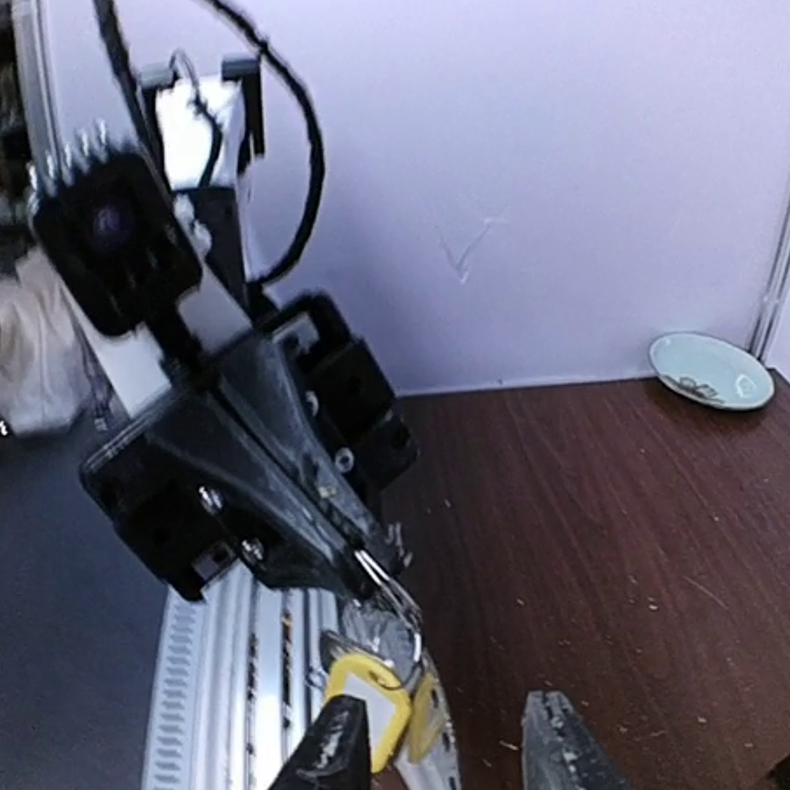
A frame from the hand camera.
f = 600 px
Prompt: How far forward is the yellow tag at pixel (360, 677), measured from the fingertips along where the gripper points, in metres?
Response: 0.027

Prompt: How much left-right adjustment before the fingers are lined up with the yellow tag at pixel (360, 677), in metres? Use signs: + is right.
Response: -0.019

